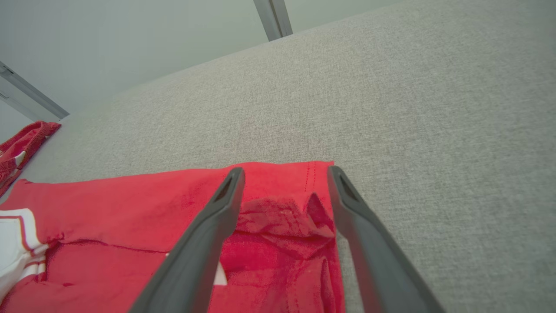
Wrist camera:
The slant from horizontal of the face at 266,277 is 14 deg.
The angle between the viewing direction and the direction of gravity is 41 deg.
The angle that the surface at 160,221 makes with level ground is 21 deg.
